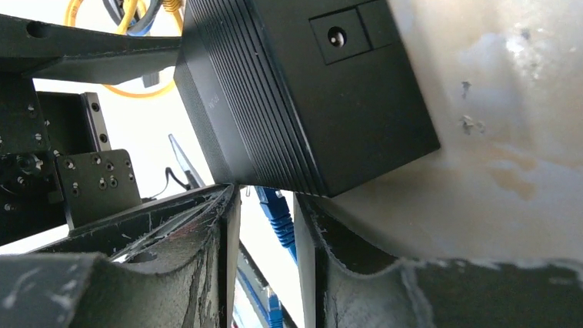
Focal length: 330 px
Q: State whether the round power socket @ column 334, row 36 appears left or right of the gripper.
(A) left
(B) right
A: (B)
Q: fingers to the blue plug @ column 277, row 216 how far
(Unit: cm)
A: 1.2 cm
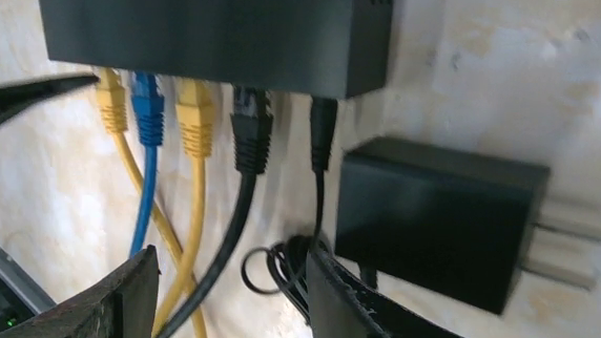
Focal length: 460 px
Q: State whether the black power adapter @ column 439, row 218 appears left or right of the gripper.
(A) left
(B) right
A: (B)
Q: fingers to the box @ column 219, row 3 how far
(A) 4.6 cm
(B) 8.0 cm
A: (B)
